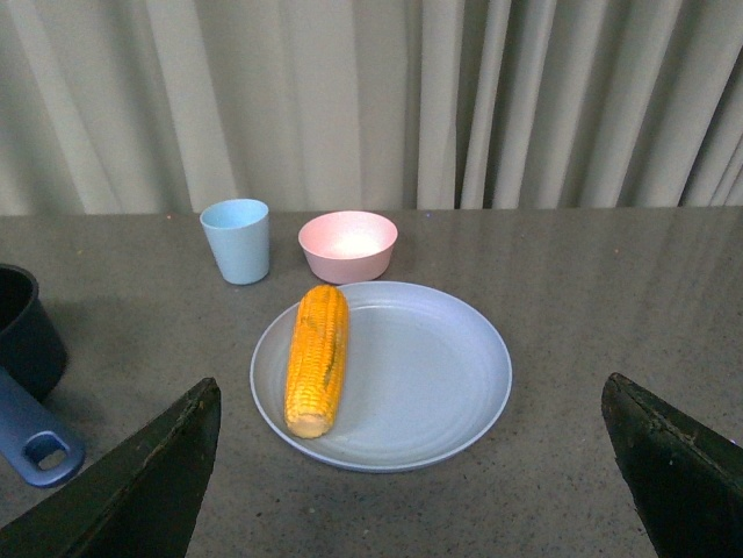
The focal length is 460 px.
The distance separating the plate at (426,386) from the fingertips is 0.312 m.
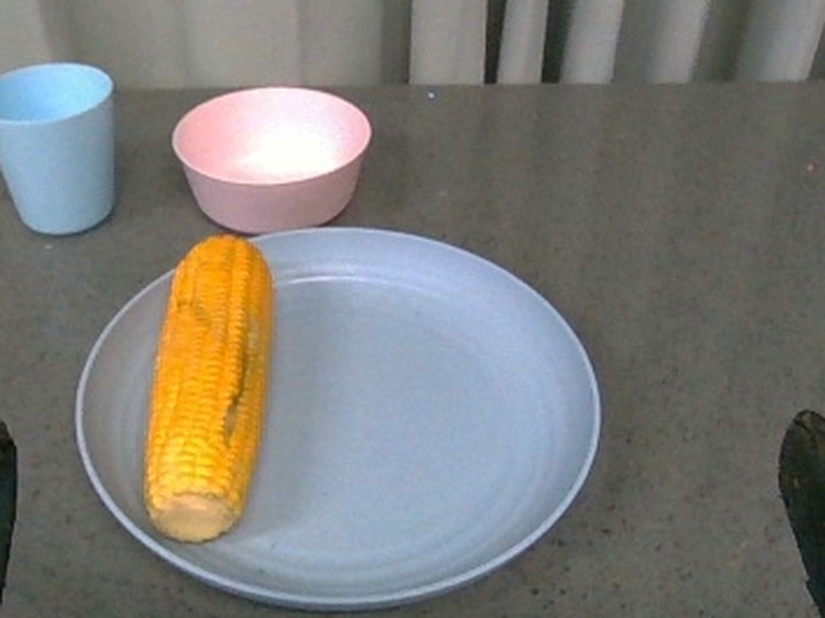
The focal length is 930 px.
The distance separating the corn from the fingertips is 0.273 m.
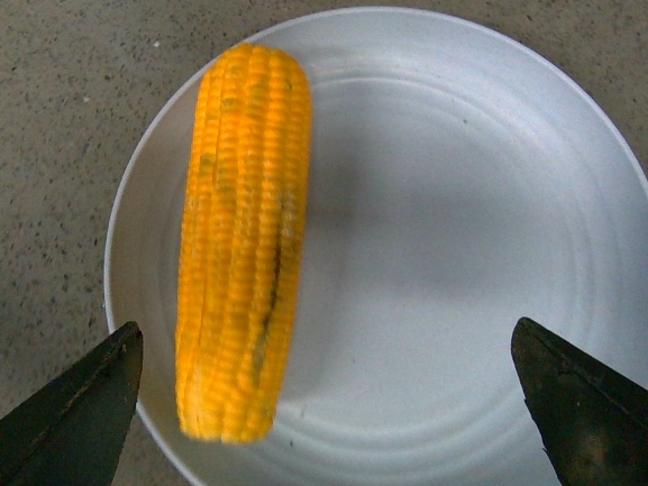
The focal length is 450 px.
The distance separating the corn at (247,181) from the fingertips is 0.077 m.
